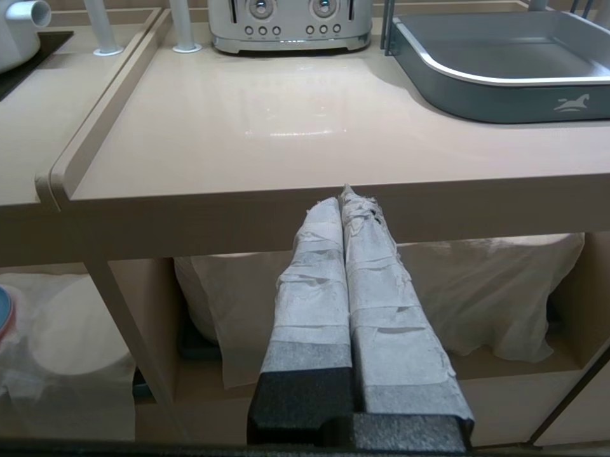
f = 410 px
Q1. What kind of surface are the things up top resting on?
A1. A glossy cream countertop

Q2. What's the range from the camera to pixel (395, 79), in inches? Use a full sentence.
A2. The distance between the lens and pixel (395, 79) is 26.3 in.

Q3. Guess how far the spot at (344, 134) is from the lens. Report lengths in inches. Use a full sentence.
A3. In this image, the depth of the spot at (344, 134) is roughly 20.9 in.

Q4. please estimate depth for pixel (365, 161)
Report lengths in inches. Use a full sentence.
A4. The camera's distance to pixel (365, 161) comes out to 18.9 in.

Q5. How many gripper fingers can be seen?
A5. Two

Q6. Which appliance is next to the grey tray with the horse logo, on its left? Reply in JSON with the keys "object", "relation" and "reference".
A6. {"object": "toaster", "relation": "left of", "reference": "grey tray with the horse logo"}

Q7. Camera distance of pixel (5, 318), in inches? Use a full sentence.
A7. Along the camera's viewing axis, pixel (5, 318) is 31.3 in out.

